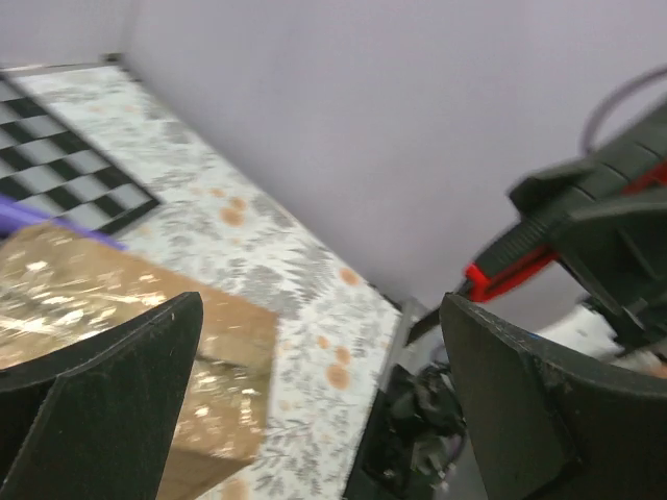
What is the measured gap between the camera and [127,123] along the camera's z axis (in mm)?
667

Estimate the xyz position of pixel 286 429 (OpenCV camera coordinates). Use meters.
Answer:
(-0.047, 0.211, 0.489)

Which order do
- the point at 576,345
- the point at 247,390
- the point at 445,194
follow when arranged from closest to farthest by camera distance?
the point at 247,390
the point at 576,345
the point at 445,194

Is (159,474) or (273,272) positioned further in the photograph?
(273,272)

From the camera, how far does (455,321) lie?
5.30 inches

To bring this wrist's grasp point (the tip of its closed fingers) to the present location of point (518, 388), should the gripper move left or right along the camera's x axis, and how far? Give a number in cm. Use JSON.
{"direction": "right", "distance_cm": 4.5}

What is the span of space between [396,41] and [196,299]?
60.4 centimetres

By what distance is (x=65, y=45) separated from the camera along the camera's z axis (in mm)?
666

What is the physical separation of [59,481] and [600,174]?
0.220m

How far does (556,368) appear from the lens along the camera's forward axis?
0.081m

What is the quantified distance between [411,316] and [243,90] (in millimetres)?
527

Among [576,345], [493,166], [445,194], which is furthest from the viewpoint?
[445,194]

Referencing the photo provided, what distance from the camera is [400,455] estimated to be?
1.837ft

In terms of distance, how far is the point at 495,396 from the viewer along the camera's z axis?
103 mm

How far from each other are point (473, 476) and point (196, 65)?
2.757 feet

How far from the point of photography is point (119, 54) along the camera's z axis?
2.563ft

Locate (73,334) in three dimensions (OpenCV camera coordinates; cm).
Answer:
(-12.9, 4.1, 20.6)

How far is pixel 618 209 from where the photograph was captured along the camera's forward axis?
0.163 m

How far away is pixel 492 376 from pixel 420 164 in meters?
0.625

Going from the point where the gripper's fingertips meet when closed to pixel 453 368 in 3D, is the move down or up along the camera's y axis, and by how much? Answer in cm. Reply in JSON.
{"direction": "down", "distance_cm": 2.0}

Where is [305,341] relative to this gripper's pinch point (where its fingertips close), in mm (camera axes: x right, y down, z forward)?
(-27, 110, 448)

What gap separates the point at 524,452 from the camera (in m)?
0.088

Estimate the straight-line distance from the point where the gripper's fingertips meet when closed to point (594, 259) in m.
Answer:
0.127

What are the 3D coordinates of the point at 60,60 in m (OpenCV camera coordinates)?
(-0.446, -0.325, 0.681)

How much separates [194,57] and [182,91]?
0.224 ft

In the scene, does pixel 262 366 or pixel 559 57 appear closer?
pixel 262 366

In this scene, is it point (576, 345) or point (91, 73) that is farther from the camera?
point (91, 73)
